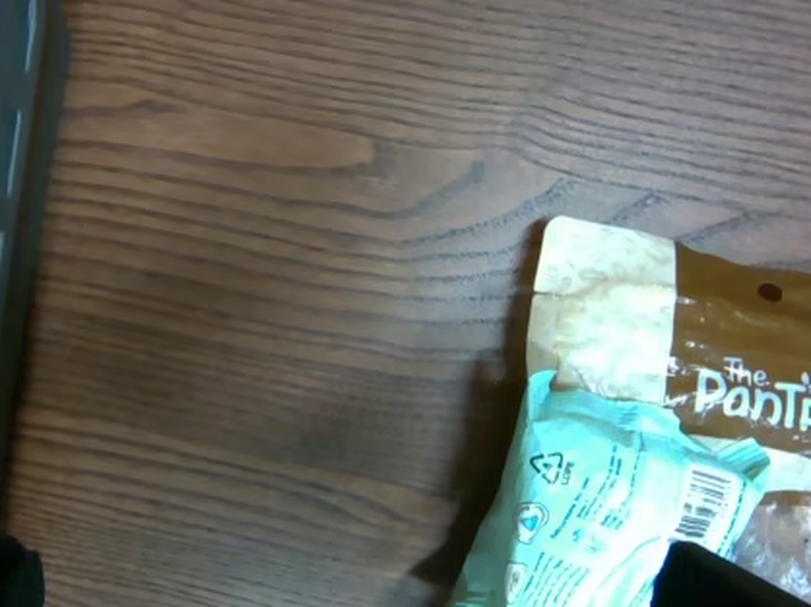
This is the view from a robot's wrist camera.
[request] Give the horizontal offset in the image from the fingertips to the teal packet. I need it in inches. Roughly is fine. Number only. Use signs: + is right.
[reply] +3
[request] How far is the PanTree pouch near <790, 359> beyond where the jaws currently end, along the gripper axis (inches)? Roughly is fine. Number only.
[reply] 4
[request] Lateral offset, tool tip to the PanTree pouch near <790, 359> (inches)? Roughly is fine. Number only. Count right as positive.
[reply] +6
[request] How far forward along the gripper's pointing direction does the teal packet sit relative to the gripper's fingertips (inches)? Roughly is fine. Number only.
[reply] 3
